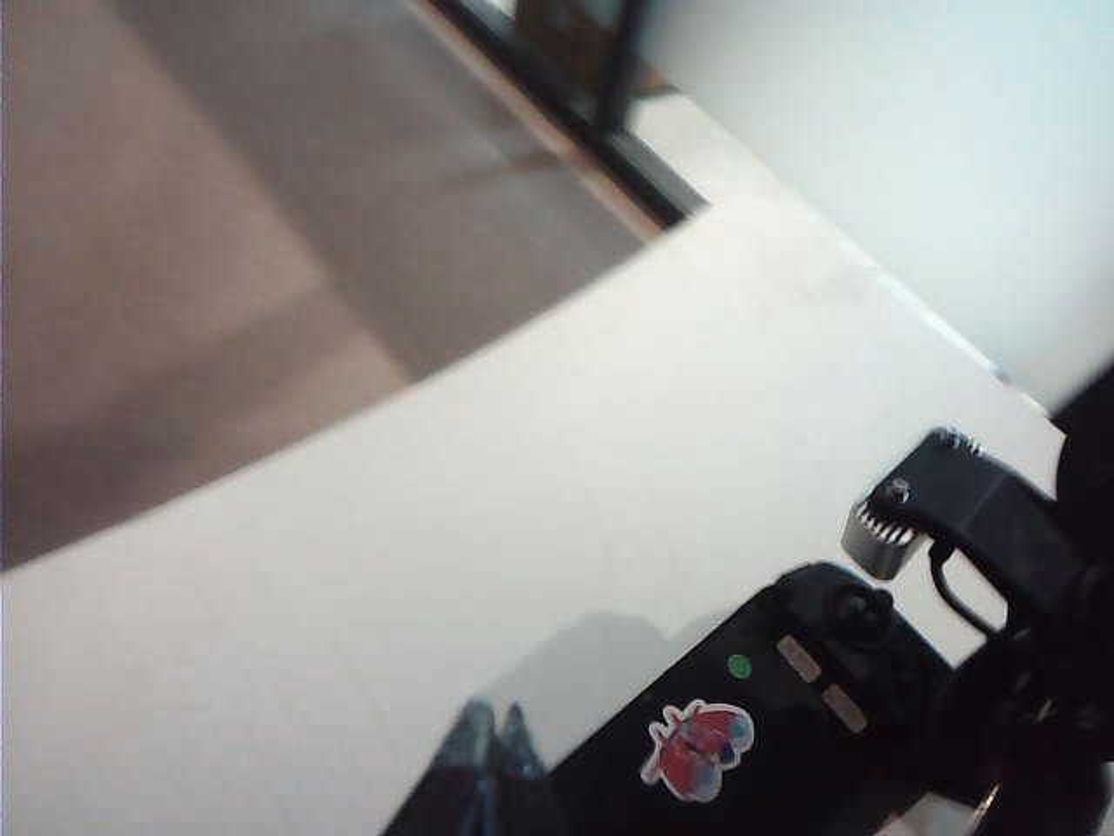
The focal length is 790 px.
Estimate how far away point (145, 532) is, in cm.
31.9
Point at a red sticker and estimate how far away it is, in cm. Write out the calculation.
Pixel: (697, 753)
Opposite edges: (688, 801), (707, 702)
Apparent size = sqrt((707 - 688)^2 + (801 - 702)^2) = 101 px
Physical size ≈ 3.7 cm
Depth = focal length * physical size / apparent size = 790 * 3.7 / 101 = 28.9 cm
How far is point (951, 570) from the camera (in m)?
0.421
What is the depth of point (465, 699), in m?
0.318
